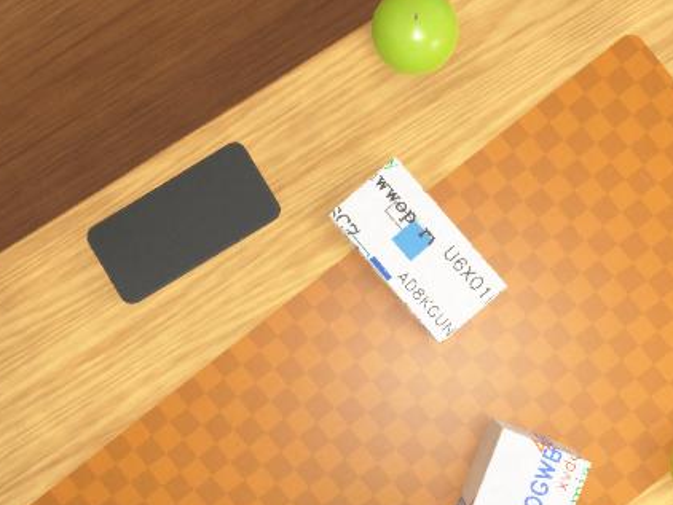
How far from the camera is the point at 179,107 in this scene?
125.8 centimetres

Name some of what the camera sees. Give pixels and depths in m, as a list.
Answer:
- phone (184,223): 0.731 m

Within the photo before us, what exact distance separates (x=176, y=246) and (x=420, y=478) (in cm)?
26.4

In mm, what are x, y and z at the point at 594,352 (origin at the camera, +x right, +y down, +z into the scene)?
(201, 78, 716)

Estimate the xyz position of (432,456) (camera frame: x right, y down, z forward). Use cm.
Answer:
(7.5, 15.9, 71.8)

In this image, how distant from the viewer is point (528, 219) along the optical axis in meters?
0.725

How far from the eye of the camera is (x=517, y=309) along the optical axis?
2.366 feet

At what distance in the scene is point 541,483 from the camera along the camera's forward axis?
0.640 meters

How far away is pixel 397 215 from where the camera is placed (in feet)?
2.134

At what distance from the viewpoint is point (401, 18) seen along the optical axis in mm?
680

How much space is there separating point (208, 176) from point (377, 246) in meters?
0.163

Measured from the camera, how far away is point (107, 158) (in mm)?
1282

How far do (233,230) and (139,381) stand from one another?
14.1 centimetres

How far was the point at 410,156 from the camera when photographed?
0.734 meters
